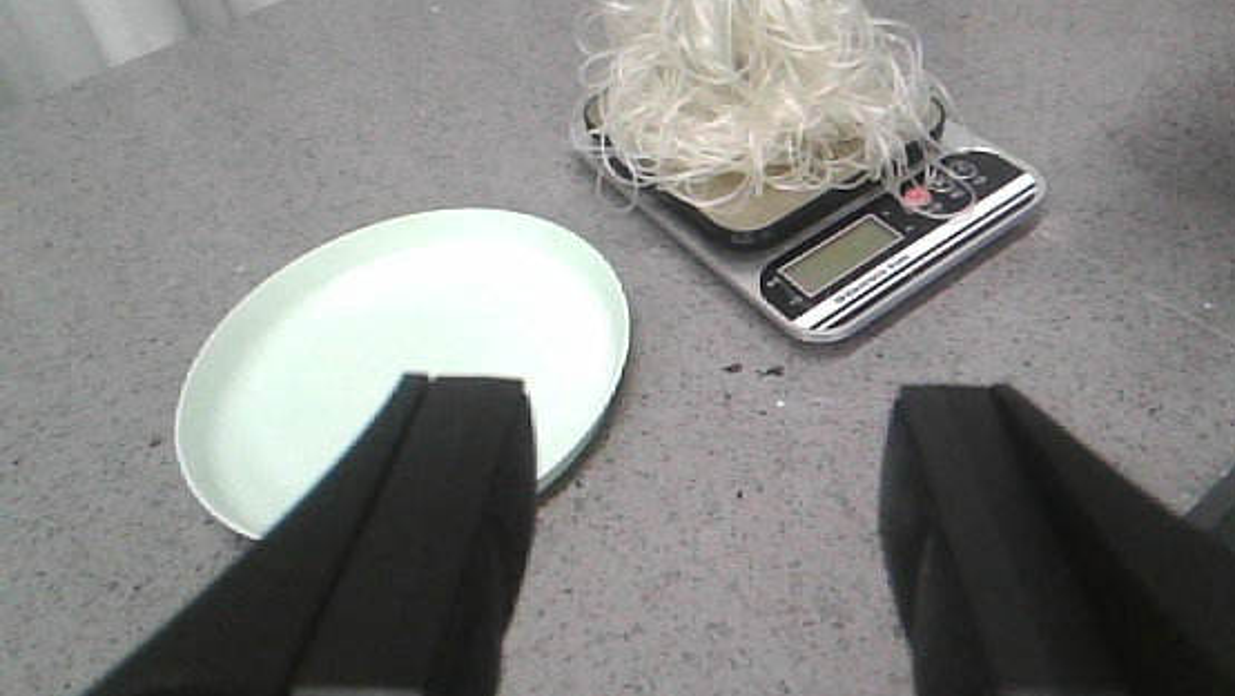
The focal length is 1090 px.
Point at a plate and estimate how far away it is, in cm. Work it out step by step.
Position in the image: (402, 358)
Edge pixels: (176, 402), (631, 327)
Size in the image = √((631 − 176)² + (402 − 327)²) = 461 px
Actual size ≈ 18.5 cm
Distance = focal length × actual size ÷ size in the image = 1090 × 18.5 ÷ 461 = 43.7 cm
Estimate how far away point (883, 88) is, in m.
0.50
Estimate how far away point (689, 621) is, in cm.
37.0
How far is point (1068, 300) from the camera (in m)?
0.46
